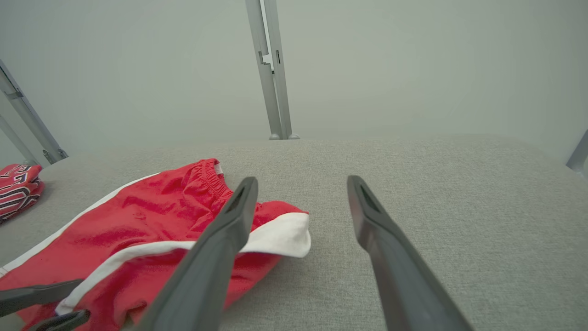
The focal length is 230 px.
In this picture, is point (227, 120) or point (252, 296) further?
point (227, 120)

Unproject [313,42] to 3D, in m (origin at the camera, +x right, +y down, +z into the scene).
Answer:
(0.052, -0.333, 0.612)

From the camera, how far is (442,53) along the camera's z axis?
0.584 m

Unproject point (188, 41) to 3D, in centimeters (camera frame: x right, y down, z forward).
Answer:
(-31.5, -36.8, 66.4)

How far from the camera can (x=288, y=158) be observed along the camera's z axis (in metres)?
0.393

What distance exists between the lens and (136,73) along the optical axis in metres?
0.740

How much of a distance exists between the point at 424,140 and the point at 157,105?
83.1 cm

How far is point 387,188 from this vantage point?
30.0cm

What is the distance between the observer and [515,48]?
0.553 m

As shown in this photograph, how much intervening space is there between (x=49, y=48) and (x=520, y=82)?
1462 mm

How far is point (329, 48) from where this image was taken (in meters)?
0.615

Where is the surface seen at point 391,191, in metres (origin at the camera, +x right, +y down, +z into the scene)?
(0.125, 0.034, 0.295)

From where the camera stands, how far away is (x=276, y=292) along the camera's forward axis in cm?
20.5

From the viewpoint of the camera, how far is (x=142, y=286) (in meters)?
0.177

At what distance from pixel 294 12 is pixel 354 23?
0.157 m

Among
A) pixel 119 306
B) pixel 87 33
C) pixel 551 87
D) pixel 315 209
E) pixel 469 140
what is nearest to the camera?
pixel 119 306

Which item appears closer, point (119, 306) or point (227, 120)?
point (119, 306)

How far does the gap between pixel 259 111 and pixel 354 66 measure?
1.063ft

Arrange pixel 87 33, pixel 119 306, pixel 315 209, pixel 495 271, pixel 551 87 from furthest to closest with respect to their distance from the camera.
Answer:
pixel 87 33 → pixel 551 87 → pixel 315 209 → pixel 495 271 → pixel 119 306

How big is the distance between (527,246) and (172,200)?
0.406m

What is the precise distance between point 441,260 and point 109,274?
0.946 ft

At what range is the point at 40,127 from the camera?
2.954 ft

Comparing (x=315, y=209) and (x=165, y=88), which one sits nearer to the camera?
(x=315, y=209)
